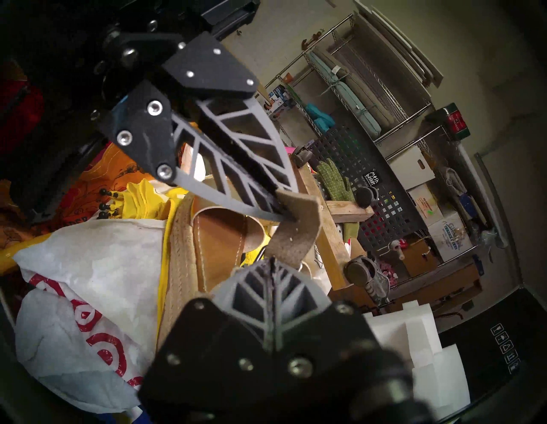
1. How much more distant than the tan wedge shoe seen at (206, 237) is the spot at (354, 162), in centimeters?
50.6 cm
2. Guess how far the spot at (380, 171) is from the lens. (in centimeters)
68.9 cm
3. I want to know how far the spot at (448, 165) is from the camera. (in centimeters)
181.7 cm
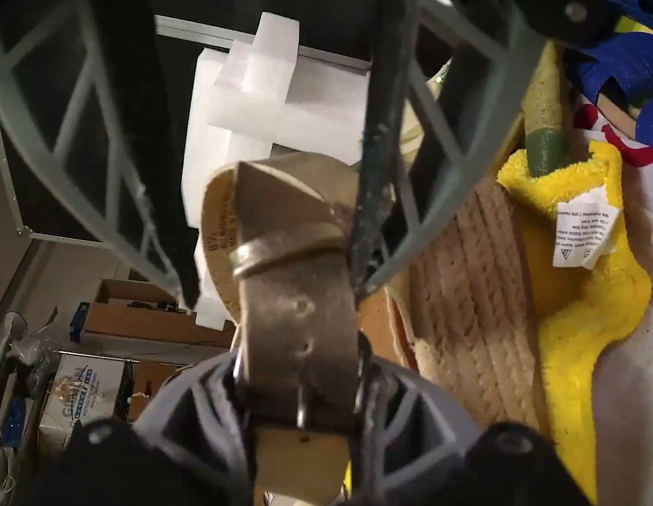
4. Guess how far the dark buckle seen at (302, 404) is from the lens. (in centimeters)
9.1 cm
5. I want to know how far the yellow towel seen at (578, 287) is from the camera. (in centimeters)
16.4 cm
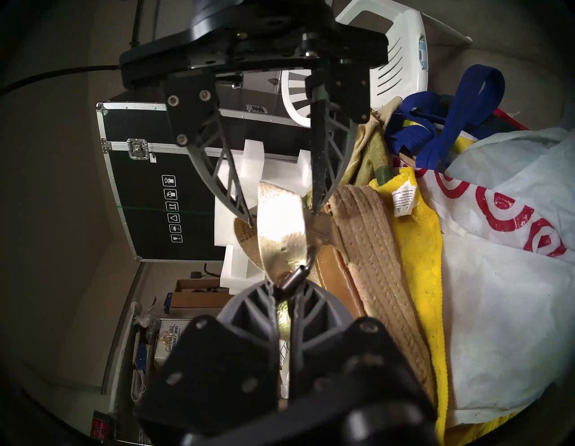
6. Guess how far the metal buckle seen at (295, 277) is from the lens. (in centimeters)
11.0 cm
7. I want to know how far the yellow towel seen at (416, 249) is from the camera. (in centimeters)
17.4 cm
